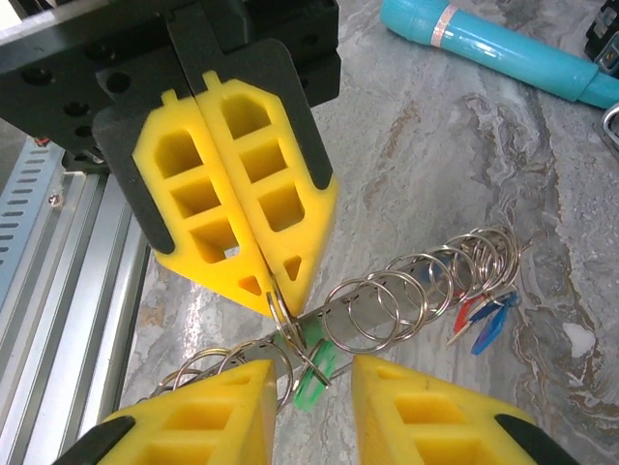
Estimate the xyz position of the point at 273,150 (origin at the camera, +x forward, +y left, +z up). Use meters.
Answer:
(0.099, 0.010, 0.021)

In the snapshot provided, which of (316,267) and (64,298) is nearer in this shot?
(316,267)

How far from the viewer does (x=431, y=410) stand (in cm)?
7.2

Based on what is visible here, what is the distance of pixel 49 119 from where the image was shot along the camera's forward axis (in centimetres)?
10.7

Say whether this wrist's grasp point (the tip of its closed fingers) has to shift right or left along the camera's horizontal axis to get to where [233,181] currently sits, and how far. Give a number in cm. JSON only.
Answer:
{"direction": "left", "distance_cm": 2.1}

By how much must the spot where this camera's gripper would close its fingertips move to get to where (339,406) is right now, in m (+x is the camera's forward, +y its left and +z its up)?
(0.133, -0.016, -0.069)

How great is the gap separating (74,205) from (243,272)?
27.7cm

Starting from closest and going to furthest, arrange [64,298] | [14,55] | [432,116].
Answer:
[14,55], [64,298], [432,116]

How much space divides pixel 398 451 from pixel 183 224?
2.75 inches

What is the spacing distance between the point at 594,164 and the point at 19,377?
450mm

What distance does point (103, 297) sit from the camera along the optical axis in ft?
0.885

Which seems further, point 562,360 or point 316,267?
point 562,360

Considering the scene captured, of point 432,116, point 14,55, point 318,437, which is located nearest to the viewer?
point 14,55

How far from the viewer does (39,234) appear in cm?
29.7

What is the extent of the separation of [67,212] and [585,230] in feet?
1.322

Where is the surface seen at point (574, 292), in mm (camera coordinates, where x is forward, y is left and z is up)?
(253, -178, -40)

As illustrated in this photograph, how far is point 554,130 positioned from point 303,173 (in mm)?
317

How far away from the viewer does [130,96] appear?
96mm

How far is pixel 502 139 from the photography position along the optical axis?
1.050ft

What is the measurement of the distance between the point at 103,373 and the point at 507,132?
1.187ft

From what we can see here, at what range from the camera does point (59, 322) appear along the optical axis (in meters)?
0.262

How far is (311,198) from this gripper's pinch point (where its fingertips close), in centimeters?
4.5

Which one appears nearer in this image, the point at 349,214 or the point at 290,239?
the point at 290,239

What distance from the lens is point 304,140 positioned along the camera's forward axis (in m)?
0.098

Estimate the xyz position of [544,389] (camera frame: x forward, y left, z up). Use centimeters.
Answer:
(22.5, -14.0, -9.4)

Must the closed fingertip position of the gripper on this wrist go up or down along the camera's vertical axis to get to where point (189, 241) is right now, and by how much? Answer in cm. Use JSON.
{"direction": "up", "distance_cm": 3.3}

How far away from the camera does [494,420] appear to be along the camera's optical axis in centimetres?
6.1
